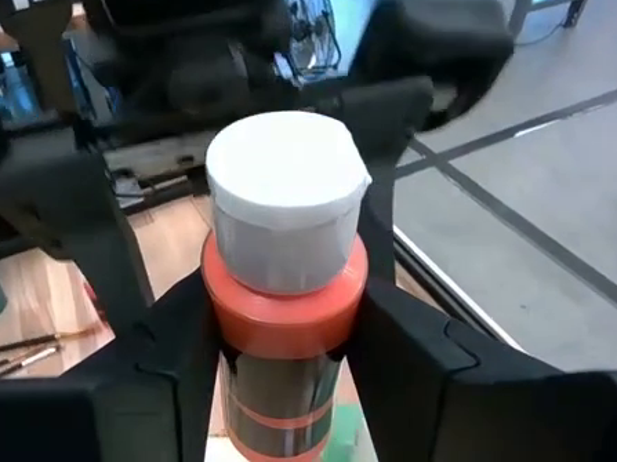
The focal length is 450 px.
Operator: Is the width of the white cap @ 290,178 above 1 cm? Return a boolean.
Robot: True
Operator: distance camera the white cap @ 290,178
Use centimetres.
Robot: 6.8 cm.
